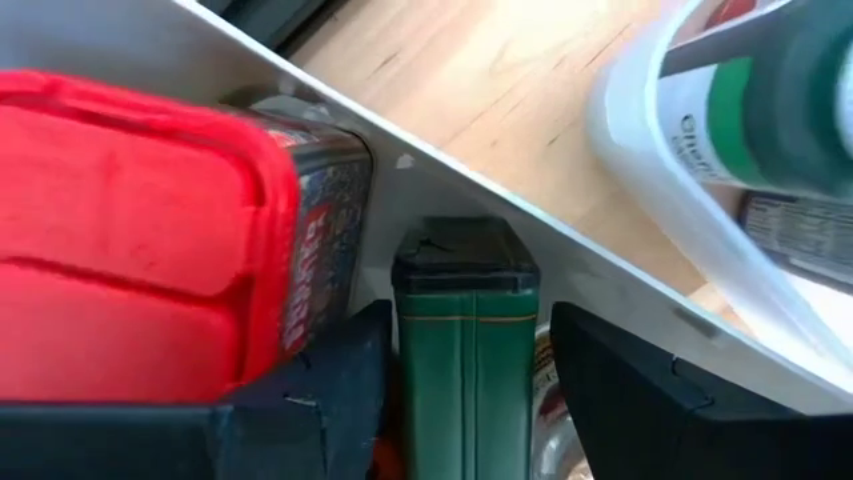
**Question:** Relative move from jaws to the black lid near x=460, y=254? No need to be exact.
**Answer:** left by 4 mm, up by 22 mm, back by 10 mm

**Question:** Relative move from jaws to the red container near x=149, y=184? No need to be exact.
**Answer:** left by 46 mm, up by 44 mm, back by 42 mm

